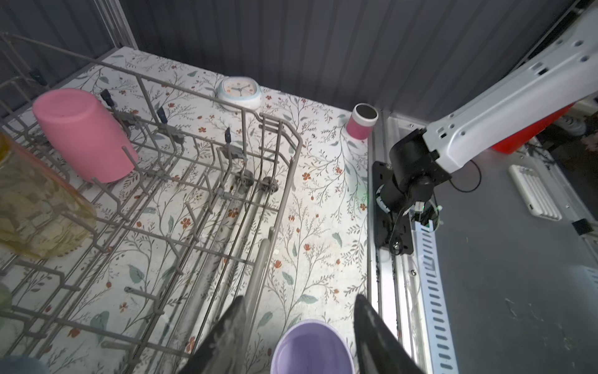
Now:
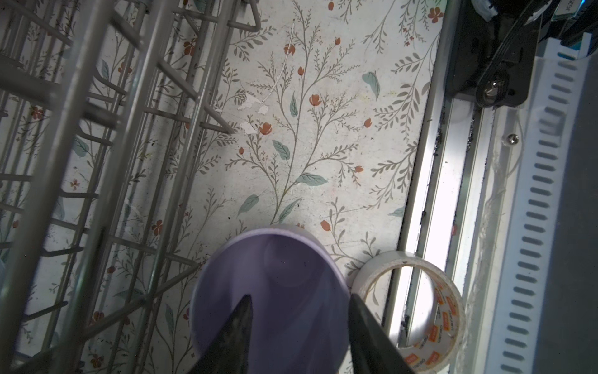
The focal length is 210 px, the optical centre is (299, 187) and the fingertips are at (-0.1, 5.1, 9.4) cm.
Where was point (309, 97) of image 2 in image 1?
[303, 245]
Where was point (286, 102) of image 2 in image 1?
[290, 247]
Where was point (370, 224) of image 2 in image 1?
[347, 331]
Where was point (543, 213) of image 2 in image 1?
[441, 318]
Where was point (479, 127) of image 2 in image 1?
[396, 265]
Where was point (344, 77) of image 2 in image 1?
[322, 234]
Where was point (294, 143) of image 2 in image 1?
[295, 274]
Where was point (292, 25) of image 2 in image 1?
[292, 205]
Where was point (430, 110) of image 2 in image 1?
[370, 255]
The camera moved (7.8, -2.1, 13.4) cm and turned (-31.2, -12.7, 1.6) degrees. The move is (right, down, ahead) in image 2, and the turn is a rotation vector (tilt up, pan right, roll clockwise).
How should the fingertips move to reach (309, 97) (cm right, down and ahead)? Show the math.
Match in image 1: (303, 245)
Lens distortion: small
With the camera's turn undone = (303, 245) rotated by (31.2, 12.7, -1.6) degrees = (352, 126)
Disparity in x = 352 - 309 = 43 px
Pixels from centre = 352 - 299 = 53 px
Depth = (focal length * move right - pixels from centre * move ahead) / disparity = (210 * 7.8 - 53 * 13.4) / 43 = (1638 - 710.2) / 43 = 927.8 / 43 = 21.6 cm
Right of the camera ≈ 1.1 cm
Down from the camera ≈ -8.6 cm
From the fingertips = (right, down, depth) - fingertips = (1.1, -8.6, 21.6) - (-0.1, 5.1, 9.4) = (1.2, -13.7, 12.2) cm
Between the fingers? no
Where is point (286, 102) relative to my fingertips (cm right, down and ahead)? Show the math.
Match in image 1: (290, 247)
Lens distortion: small
With the camera's turn undone = (290, 247) rotated by (31.2, 12.7, -1.6) degrees = (338, 129)
Disparity in x = 338 - 286 = 52 px
Pixels from centre = 338 - 299 = 39 px
Depth = (focal length * move right - pixels from centre * move ahead) / disparity = (210 * 7.8 - 39 * 13.4) / 52 = (1638 - 522.6) / 52 = 1115.4 / 52 = 21.5 cm
Right of the camera ≈ -1.4 cm
Down from the camera ≈ -8.1 cm
From the fingertips = (right, down, depth) - fingertips = (-1.4, -8.1, 21.5) - (-0.1, 5.1, 9.4) = (-1.3, -13.2, 12.1) cm
Between the fingers? no
